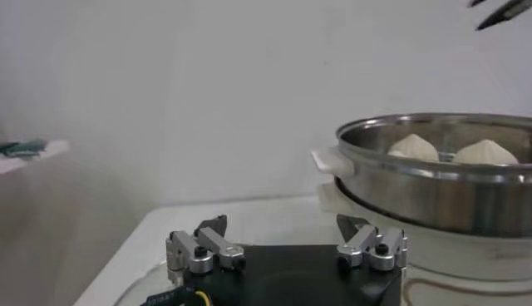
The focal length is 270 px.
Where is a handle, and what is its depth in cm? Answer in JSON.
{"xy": [333, 164], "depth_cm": 35.4}
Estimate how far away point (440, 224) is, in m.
0.273
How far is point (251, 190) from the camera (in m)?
0.705
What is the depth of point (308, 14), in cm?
58.8
